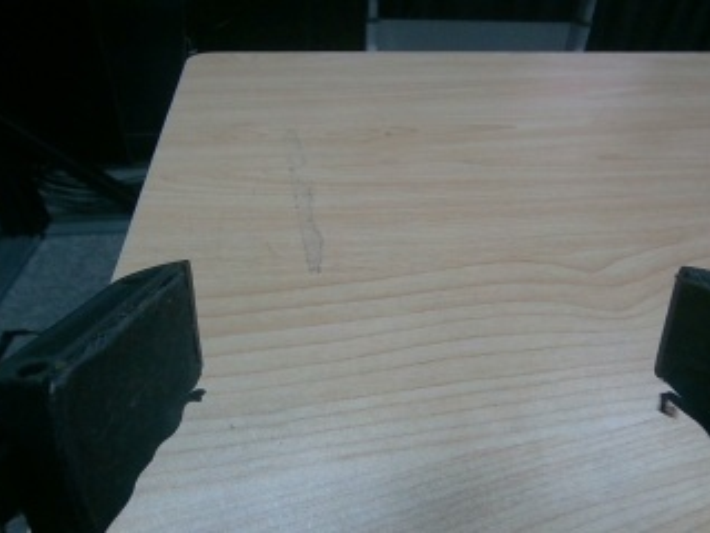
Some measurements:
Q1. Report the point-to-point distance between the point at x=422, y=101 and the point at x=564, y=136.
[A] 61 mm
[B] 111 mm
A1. B

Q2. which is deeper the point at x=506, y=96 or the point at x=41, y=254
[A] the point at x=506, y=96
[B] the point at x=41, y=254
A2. B

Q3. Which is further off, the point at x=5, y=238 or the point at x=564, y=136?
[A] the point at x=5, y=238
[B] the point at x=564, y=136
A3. A

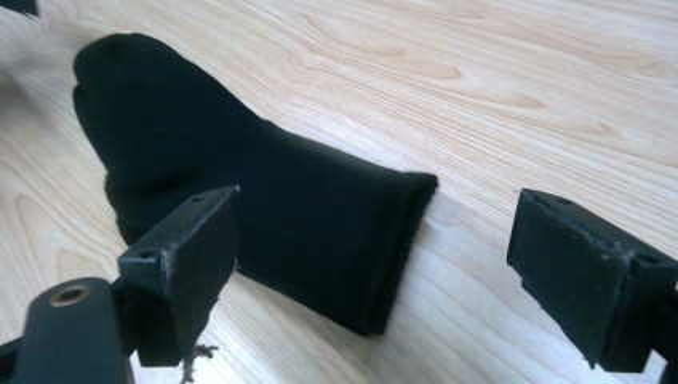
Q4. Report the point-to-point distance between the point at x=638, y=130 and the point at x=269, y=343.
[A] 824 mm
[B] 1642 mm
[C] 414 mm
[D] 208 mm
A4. D

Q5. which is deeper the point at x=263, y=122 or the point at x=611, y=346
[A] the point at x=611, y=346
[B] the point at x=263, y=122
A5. B

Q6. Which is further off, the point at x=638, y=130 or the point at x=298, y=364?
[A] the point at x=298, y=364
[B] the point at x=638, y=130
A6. B

